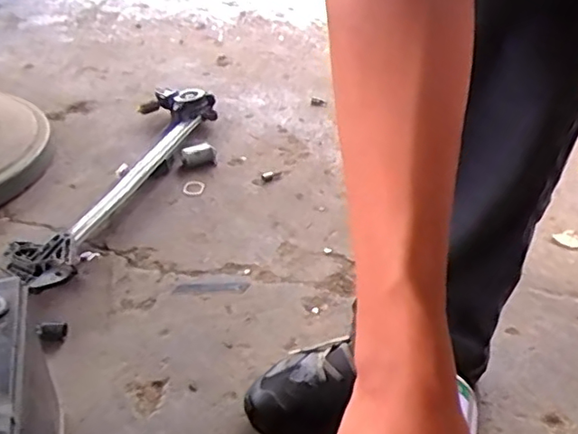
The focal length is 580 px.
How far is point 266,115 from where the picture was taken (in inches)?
46.40

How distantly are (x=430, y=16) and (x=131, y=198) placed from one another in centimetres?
70.3

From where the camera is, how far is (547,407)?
1.975 ft

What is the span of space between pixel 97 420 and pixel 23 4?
1.58m

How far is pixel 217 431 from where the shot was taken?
0.57 m

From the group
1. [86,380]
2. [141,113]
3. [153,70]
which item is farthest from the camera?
[153,70]

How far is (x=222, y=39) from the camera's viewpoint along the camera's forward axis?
5.197 ft

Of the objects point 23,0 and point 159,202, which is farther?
point 23,0

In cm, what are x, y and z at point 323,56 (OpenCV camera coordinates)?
(9.0, -41.2, 148.2)

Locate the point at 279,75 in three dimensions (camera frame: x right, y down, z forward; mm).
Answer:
(-22, -335, 1369)

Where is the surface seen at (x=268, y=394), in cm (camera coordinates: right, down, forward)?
(-2.0, 17.1, 55.4)

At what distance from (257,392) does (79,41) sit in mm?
1219

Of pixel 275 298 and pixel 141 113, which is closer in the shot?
pixel 275 298

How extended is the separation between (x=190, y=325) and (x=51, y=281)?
17.1 cm

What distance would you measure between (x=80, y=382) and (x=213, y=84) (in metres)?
0.81

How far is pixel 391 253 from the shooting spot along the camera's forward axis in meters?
0.27

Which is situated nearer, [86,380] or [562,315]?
[86,380]

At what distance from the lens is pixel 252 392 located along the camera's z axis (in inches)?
22.24

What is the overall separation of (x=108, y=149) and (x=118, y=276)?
0.38 m

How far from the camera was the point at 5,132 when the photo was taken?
0.95m

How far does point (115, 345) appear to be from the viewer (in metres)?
0.66

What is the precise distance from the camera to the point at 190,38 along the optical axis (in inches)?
61.87

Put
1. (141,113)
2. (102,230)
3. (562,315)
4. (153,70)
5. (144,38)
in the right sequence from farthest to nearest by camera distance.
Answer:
(144,38) → (153,70) → (141,113) → (102,230) → (562,315)
